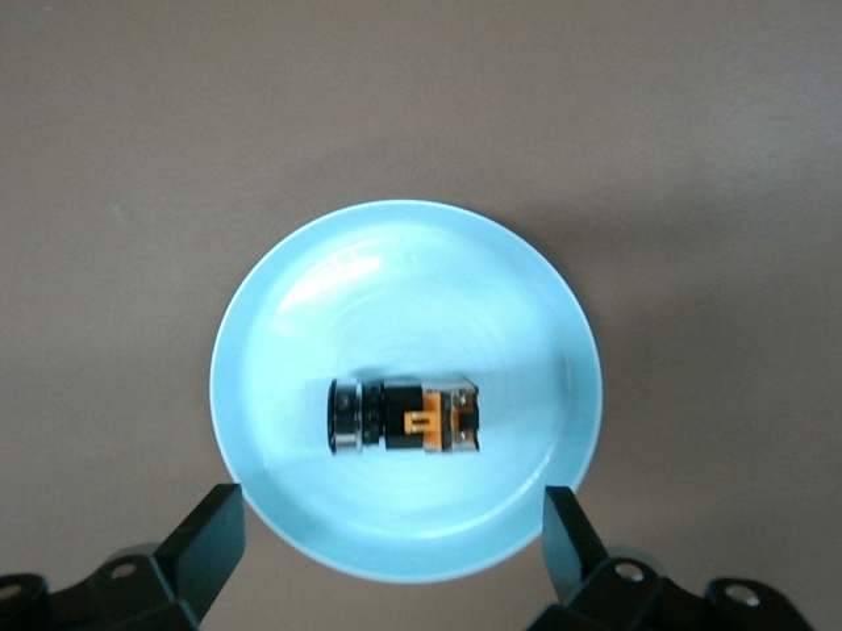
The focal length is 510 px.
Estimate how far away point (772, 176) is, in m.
0.238
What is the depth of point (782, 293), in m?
0.244
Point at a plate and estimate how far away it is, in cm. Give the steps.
Position in the image: (394, 263)
Edges: (285, 540), (523, 241)
Apparent span = sqrt((523 - 285)^2 + (540 - 241)^2) = 382 px
Physical span: about 18.6 cm
Depth = focal length * physical span / apparent span = 510 * 18.6 / 382 = 24.8 cm
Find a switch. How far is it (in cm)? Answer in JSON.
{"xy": [403, 416], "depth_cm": 22.3}
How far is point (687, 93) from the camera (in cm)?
23.5
